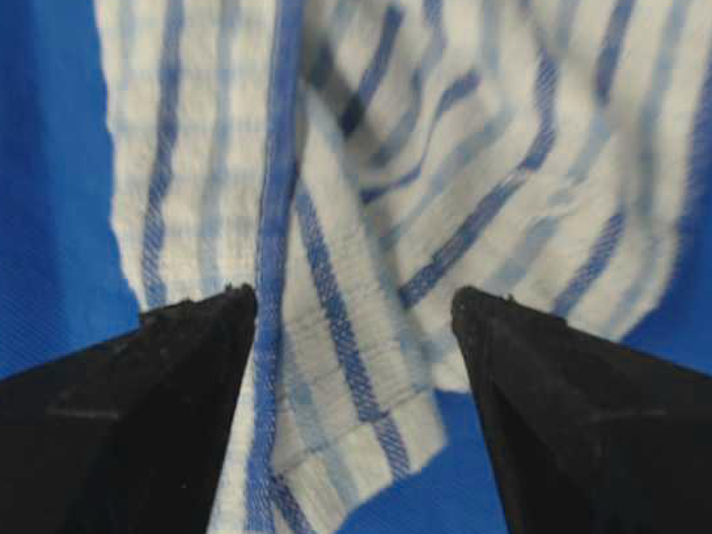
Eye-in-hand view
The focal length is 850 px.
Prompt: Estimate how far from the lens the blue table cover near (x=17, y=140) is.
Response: Roughly 22.5 cm from the viewpoint.

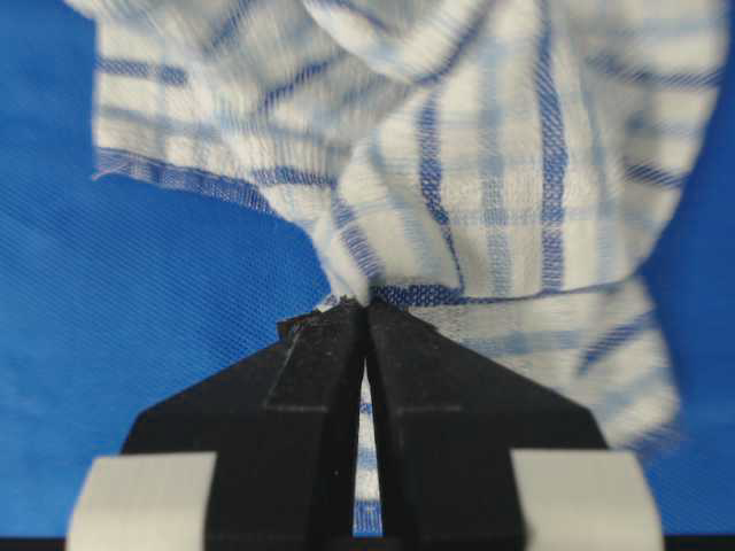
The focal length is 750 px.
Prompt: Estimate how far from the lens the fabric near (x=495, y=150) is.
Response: Roughly 17.6 cm from the viewpoint.

